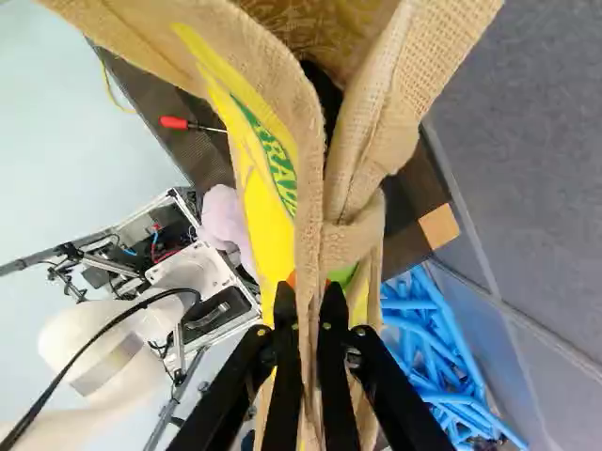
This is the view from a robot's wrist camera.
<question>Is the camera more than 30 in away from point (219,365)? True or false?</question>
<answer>true</answer>
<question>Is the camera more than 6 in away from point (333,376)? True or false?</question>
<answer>false</answer>
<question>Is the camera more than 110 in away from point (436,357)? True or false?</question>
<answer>false</answer>
